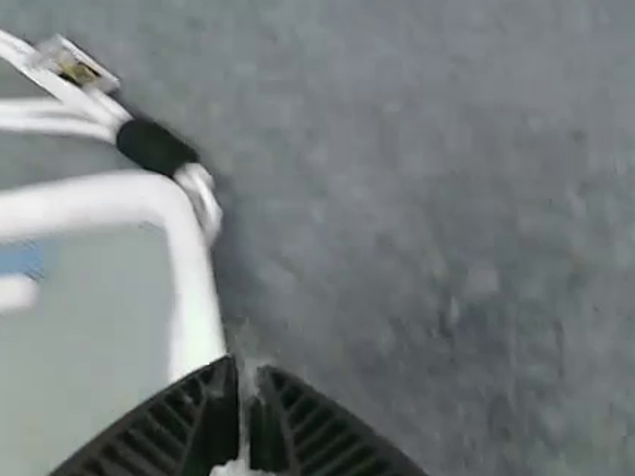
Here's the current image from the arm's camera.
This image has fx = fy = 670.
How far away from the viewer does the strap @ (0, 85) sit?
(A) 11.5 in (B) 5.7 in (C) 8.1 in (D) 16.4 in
A
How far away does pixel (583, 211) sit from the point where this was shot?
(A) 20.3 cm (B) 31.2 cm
B
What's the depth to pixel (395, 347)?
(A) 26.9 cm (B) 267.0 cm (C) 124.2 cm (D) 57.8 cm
A
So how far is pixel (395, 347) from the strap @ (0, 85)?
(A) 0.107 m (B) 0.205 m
B
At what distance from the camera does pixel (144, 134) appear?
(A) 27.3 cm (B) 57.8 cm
A
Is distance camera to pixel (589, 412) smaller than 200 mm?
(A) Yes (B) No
B
